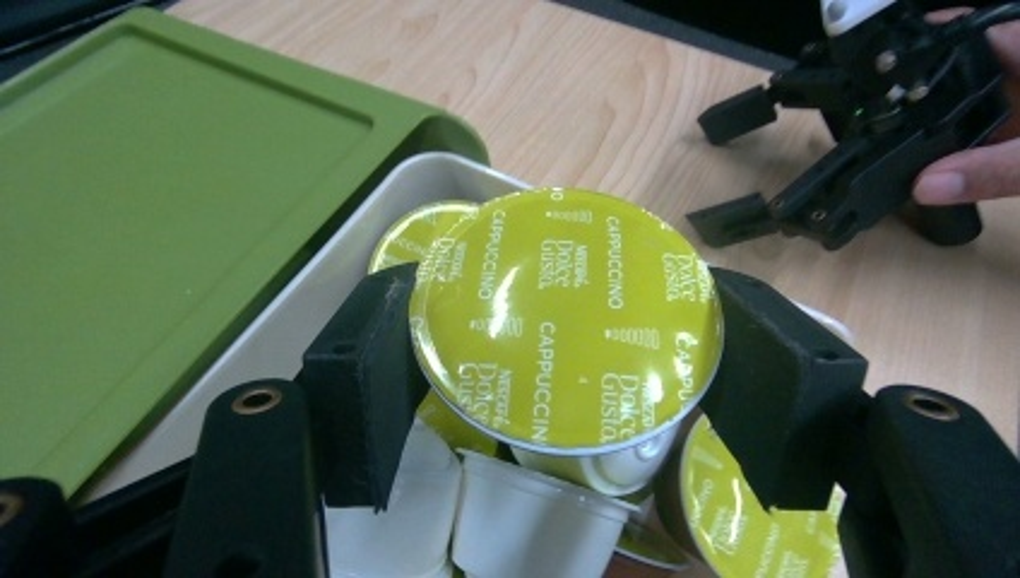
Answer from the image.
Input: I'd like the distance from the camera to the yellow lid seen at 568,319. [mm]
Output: 89
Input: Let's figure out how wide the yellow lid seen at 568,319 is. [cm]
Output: 5.4
